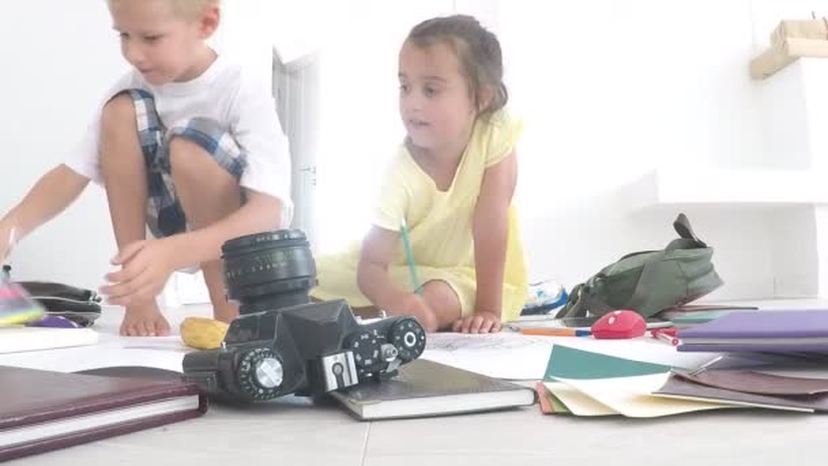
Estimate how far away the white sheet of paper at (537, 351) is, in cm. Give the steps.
Edges: (422, 355), (715, 355)
Actual size: about 27.3 cm
Apparent size = 715 - 422 = 293 px
Focal length: about 820 px
Depth = focal length * actual size / apparent size = 820 * 27.3 / 293 = 76.4 cm
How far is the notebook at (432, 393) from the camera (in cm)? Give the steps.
Edges: (339, 403), (529, 387)
Actual size: about 10.3 cm
Apparent size = sqrt((529 - 339)^2 + (403 - 387)^2) = 191 px
Depth = focal length * actual size / apparent size = 820 * 10.3 / 191 = 44.2 cm
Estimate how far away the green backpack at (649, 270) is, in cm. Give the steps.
Edges: (555, 317), (690, 223)
Actual size: about 26.4 cm
Apparent size = sqrt((690 - 555)^2 + (317 - 223)^2) = 165 px
Depth = focal length * actual size / apparent size = 820 * 26.4 / 165 = 131.2 cm
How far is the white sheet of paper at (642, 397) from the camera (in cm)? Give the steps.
Edges: (557, 378), (732, 406)
Actual size: about 9.2 cm
Apparent size = sqrt((732 - 557)^2 + (406 - 378)^2) = 177 px
Depth = focal length * actual size / apparent size = 820 * 9.2 / 177 = 42.6 cm
